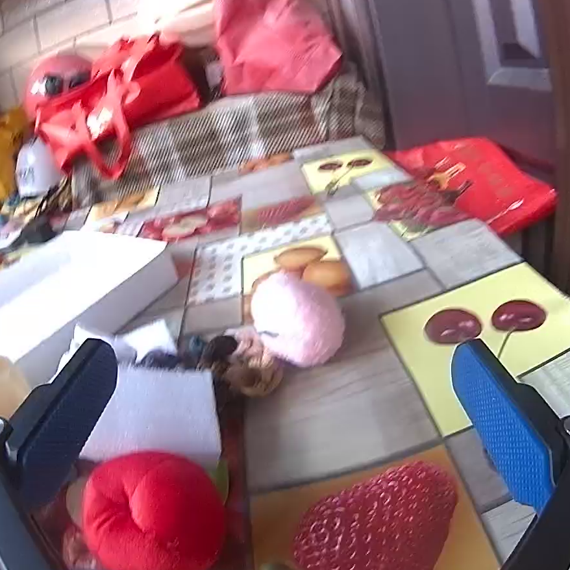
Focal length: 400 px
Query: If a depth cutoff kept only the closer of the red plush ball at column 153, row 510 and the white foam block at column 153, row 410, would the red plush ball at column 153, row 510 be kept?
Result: Yes
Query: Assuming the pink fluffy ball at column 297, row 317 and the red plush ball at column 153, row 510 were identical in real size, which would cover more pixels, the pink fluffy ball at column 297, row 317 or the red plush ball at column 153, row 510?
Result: The red plush ball
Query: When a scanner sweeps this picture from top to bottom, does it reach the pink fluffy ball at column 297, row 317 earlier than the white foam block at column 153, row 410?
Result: Yes
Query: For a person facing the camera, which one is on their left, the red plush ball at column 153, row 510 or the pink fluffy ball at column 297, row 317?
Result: The pink fluffy ball
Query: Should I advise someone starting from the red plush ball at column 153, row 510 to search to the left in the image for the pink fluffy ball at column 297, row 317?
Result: No
